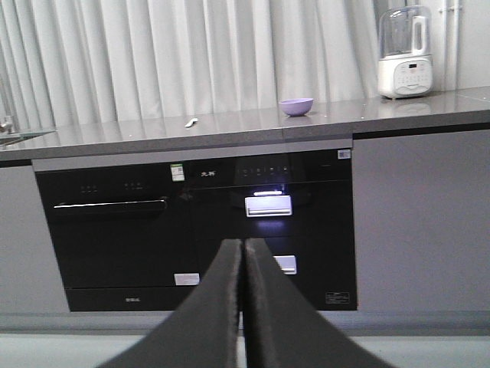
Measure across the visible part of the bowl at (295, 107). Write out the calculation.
Real size ≈ 11.2 cm
Edge pixels: (282, 109), (311, 105)
Size in pixels = √((311 - 282)² + (109 - 105)²) = 29 px
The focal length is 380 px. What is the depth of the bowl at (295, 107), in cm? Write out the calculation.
Depth = focal length × real size / size in pixels = 380 × 11.2 / 29 = 146.8 cm
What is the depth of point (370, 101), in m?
1.62
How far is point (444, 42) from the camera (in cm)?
166.0
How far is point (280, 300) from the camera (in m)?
0.08
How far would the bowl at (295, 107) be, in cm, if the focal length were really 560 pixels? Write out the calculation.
Depth = focal length × real size / size in pixels = 560 × 11.2 / 29 = 216.3 cm
